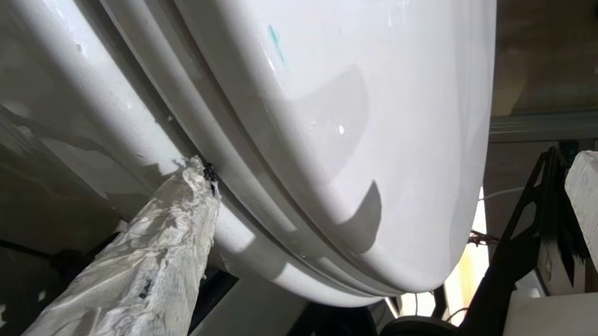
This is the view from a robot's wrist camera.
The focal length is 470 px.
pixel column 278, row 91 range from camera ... 12.6 centimeters.
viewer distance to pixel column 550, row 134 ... 112.6 centimeters.
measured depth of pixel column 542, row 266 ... 43.2 centimeters.
